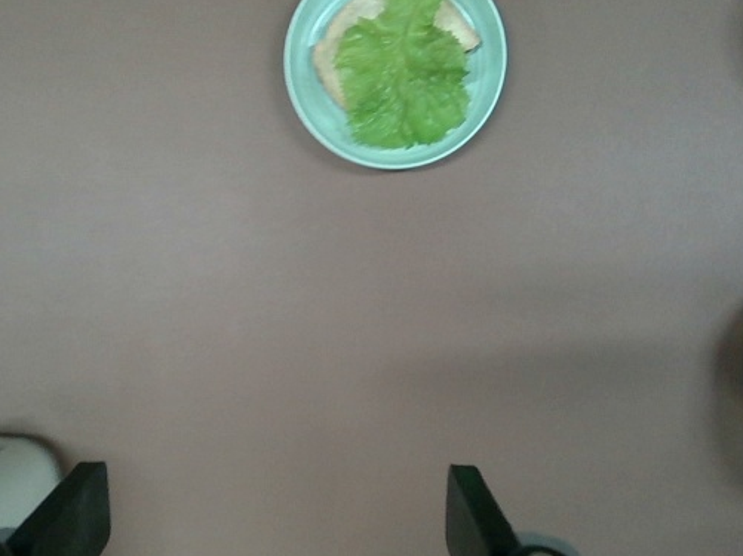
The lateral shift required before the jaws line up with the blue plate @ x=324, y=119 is 20 millimeters to the right.
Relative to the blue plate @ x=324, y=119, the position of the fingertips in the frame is lower.
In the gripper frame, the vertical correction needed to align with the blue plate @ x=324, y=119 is 180 millimeters up.
